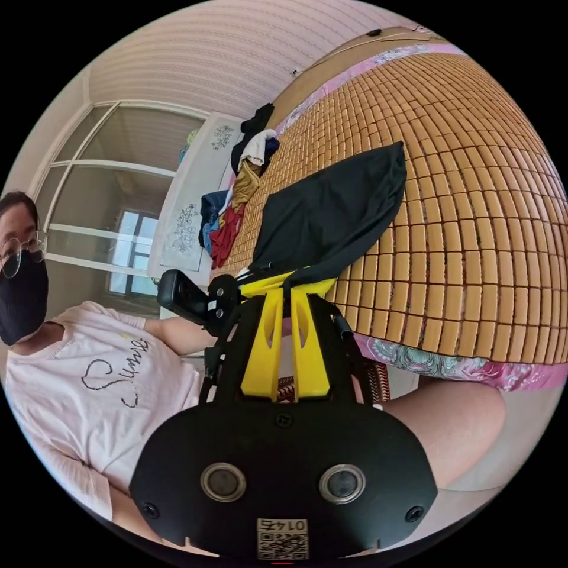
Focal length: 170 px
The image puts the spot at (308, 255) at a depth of 29 cm.
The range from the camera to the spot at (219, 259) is 83 cm.
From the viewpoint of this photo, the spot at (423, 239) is 14 cm away.
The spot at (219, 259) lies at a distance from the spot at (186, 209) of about 57 cm.
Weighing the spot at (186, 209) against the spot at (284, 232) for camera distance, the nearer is the spot at (284, 232).
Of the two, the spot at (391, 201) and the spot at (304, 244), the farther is the spot at (304, 244).
